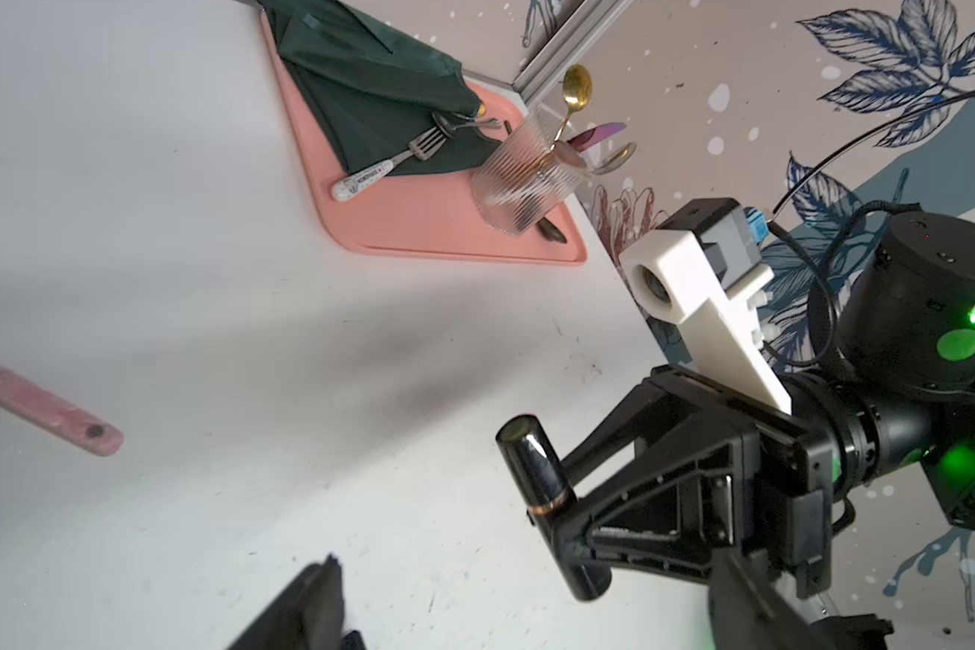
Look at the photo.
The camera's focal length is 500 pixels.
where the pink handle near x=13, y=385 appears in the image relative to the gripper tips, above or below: Above.
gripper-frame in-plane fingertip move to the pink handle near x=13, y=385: Left: 9.0 in, then down: 1.8 in.
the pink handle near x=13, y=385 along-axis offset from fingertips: 4.7 in.
